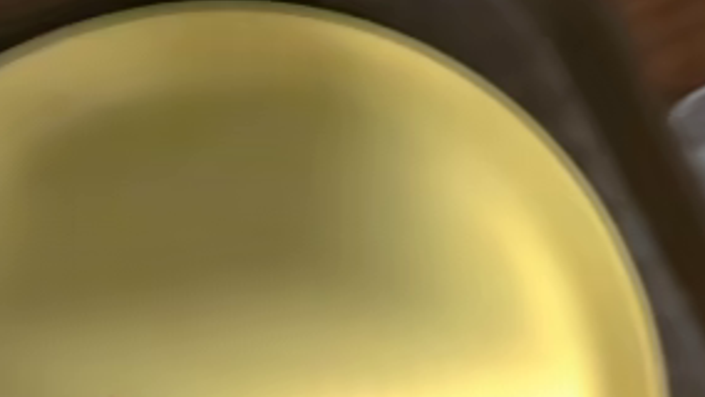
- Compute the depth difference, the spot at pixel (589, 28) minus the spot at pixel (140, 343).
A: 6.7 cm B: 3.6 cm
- B
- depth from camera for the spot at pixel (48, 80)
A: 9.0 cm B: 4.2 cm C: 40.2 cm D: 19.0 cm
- D
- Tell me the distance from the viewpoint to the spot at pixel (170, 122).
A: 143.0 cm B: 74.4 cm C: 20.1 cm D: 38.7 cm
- C
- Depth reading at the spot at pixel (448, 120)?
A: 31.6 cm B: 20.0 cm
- B
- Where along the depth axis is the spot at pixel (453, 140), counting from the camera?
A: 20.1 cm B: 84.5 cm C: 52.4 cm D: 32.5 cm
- A
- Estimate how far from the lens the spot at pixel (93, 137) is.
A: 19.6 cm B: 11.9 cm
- A
